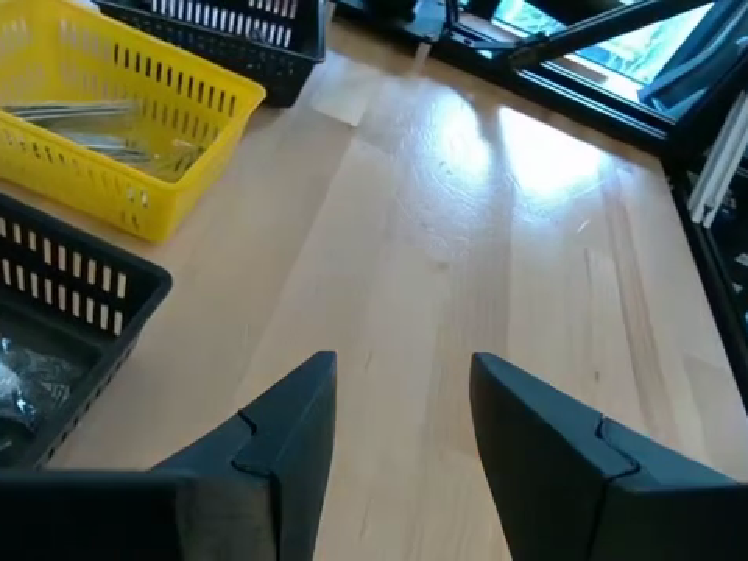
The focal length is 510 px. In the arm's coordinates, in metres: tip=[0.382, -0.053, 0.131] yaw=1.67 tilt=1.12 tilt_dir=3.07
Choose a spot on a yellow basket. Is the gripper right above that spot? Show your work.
Yellow basket: pixel (24, 52)
Spot straight below the gripper: (268, 546)
Gap right in the image ≈ -0.186 m
Gap up in the image ≈ 0.243 m
Image right, in the arm's axes = (cos(yaw), sin(yaw)) = (cos(1.67), sin(1.67)) = (-0.099, 0.995)
Image up, in the arm's axes = (-sin(yaw), cos(yaw)) = (-0.995, -0.099)
Move = gap right × image right + gap up × image up = -0.186 × (-0.099, 0.995) + 0.243 × (-0.995, -0.099) = (-0.223, -0.209) m
Target = tip + move = (0.382, -0.053) + (-0.223, -0.209) = (0.159, -0.262) m
Length of the move = √((-0.223)² + (-0.209)²) = 0.306 m
Lined up (within 0.02 m)? 0.306 ≥ 0.02, so no
